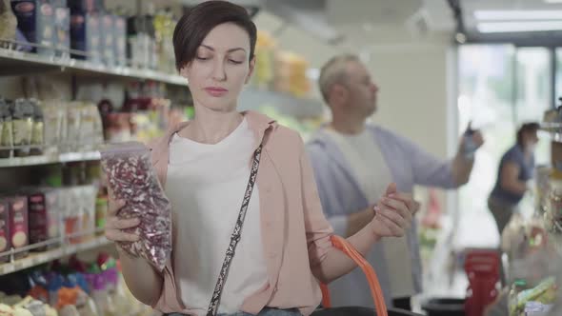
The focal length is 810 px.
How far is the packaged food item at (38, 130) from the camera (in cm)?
302.3
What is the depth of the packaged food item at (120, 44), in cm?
366.6
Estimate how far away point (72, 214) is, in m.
3.357
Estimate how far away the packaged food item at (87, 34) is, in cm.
338.5
